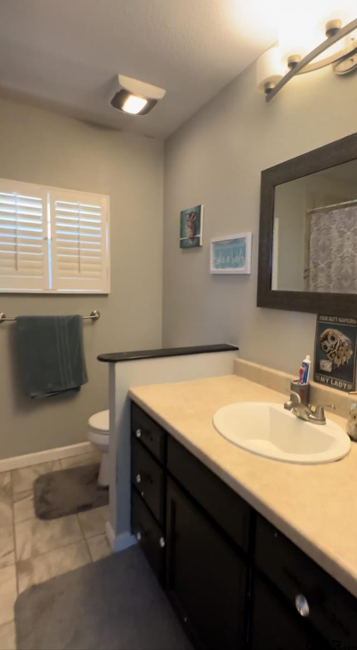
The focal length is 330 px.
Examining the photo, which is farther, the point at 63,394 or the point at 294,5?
the point at 63,394

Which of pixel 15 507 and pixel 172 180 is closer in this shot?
pixel 15 507

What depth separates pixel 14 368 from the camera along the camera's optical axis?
2.21 meters

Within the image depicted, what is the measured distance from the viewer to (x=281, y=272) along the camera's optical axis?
149 centimetres

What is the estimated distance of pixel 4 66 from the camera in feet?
5.52

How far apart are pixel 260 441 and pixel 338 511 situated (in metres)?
0.57

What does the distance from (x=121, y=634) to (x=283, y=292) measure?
1474 mm

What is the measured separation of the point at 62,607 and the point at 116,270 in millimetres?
1904

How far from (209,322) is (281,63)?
1275 mm

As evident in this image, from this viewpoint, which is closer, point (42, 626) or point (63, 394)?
point (42, 626)

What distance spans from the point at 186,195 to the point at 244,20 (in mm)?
967

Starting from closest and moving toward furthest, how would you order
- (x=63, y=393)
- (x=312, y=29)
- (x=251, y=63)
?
(x=312, y=29) < (x=251, y=63) < (x=63, y=393)

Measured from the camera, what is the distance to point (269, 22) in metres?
1.36

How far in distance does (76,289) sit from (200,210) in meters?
1.00

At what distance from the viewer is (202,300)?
6.93ft

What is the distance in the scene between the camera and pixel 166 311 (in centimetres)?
259

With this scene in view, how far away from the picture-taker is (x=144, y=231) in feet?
8.28

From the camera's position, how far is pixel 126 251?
97.6 inches

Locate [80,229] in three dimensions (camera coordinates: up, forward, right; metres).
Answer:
(0.66, 2.29, -0.67)

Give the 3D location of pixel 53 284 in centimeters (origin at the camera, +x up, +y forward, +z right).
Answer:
(27, 224, -84)

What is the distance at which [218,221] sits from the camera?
6.26 feet

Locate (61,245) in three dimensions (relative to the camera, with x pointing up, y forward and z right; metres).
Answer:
(0.53, 2.24, -0.79)

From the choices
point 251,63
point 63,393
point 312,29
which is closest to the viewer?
point 312,29
